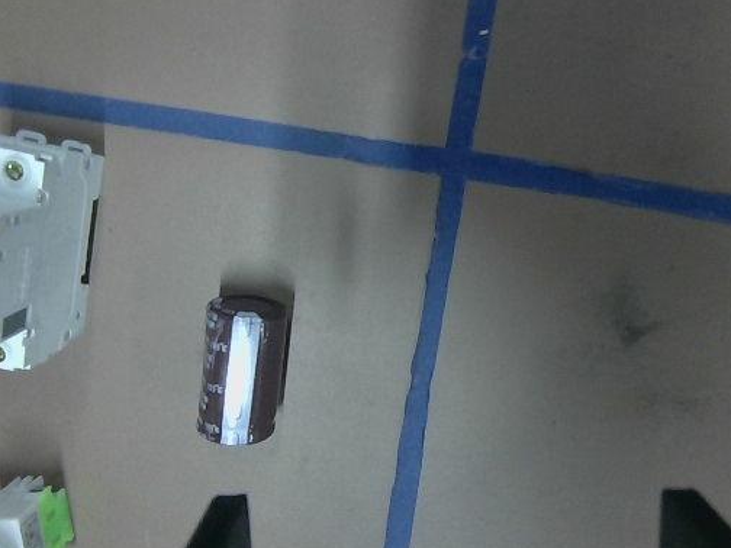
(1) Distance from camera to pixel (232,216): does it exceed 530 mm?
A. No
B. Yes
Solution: A.
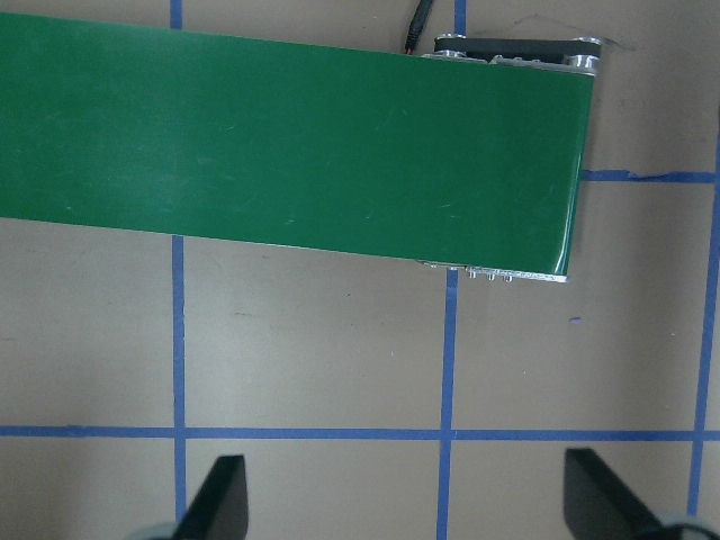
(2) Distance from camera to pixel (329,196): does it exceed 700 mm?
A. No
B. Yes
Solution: A.
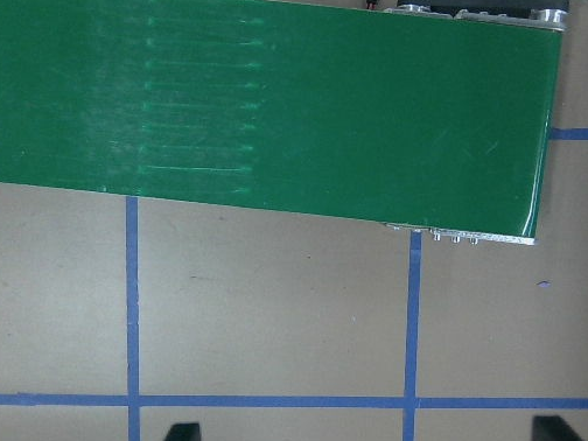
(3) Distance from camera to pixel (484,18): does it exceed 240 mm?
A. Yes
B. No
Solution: A.
